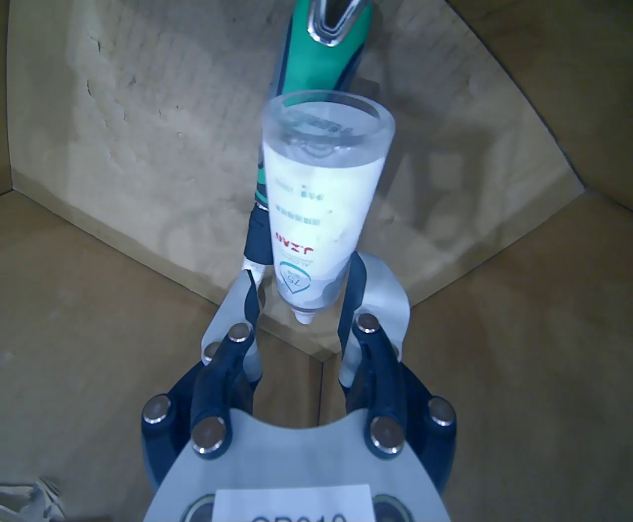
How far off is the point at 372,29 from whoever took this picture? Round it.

9 cm

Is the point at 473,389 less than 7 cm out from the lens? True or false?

false

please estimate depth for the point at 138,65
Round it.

11 cm

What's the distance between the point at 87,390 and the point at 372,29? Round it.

22 cm

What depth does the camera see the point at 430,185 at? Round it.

12 cm

